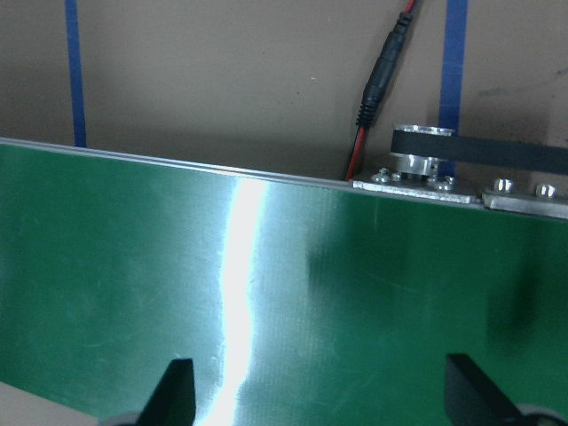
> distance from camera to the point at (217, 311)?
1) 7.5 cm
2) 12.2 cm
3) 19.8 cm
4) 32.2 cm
3
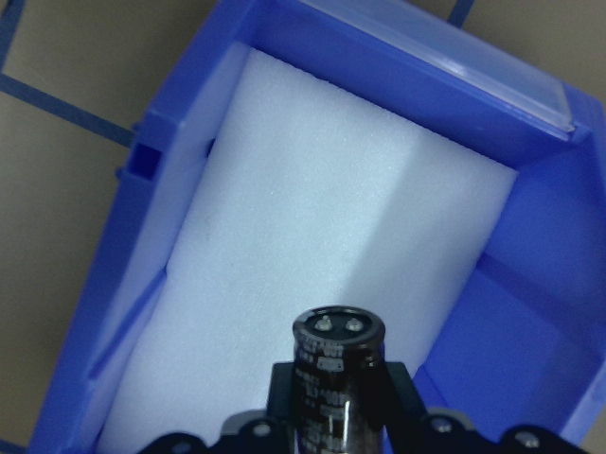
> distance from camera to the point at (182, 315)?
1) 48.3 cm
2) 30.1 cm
2
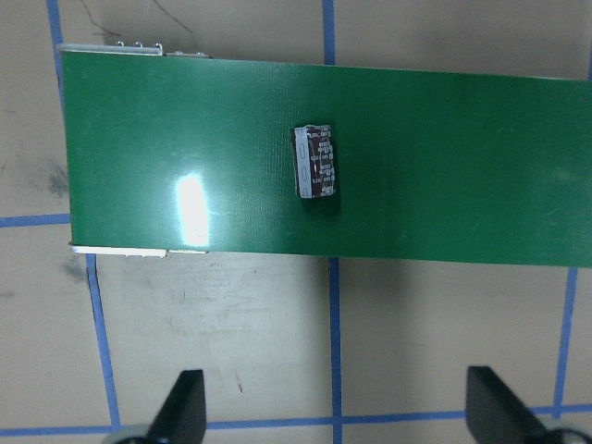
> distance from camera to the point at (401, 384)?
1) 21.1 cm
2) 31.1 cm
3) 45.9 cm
3
